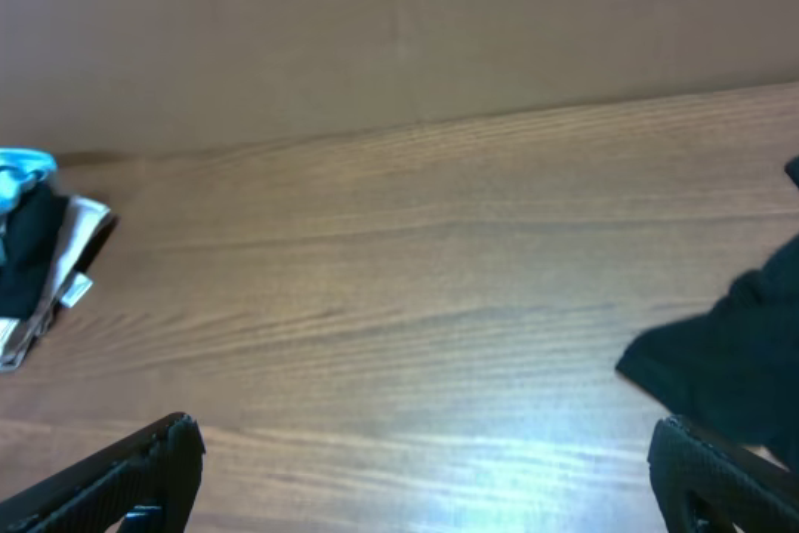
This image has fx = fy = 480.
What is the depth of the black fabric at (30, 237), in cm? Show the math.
Actual size ≈ 15.6 cm
Edge pixels: (1, 318), (49, 187)
Size in the image = sqrt((49 - 1)^2 + (318 - 187)^2) = 140 px
Distance from the camera = focal length * actual size / size in the image = 480 * 15.6 / 140 = 53.5 cm
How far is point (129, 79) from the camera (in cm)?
56.2
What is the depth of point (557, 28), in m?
0.479
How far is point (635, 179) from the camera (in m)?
0.494
